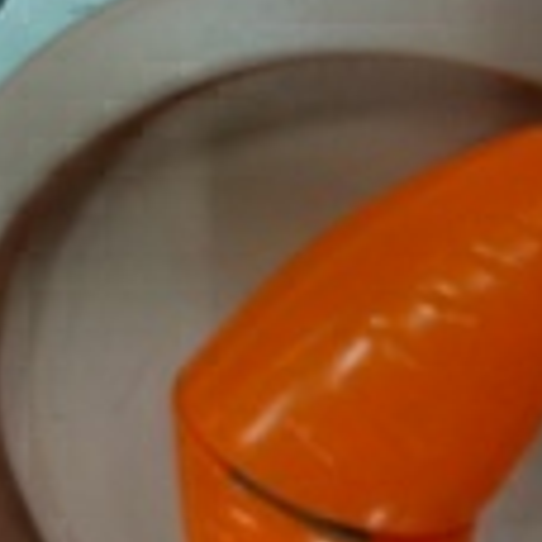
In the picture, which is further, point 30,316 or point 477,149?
point 30,316

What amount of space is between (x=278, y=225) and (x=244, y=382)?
0.030m

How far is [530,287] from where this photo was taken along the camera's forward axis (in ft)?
0.211

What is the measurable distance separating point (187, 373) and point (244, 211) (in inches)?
1.02

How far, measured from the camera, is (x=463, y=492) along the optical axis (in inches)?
2.61

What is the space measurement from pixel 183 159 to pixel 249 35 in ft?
0.065

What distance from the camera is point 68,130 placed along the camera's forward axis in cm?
8.6

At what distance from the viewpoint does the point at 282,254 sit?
93mm

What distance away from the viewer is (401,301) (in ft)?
0.212

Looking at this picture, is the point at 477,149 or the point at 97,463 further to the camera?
the point at 97,463

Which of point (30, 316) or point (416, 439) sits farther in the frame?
point (30, 316)

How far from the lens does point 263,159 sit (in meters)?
0.090

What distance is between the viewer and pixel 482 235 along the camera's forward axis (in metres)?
0.065

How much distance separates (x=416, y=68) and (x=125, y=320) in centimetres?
5.1

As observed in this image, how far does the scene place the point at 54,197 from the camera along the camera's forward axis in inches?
3.67

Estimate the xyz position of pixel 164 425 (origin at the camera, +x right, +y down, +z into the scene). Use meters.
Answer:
(-0.016, 0.023, 0.105)

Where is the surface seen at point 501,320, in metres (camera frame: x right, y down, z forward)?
(0.021, 0.005, 0.064)

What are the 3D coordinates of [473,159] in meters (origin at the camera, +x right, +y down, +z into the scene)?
(0.020, -0.011, 0.071)

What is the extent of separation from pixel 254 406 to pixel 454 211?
0.086 feet

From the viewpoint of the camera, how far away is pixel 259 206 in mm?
92

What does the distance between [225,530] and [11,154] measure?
0.051 m
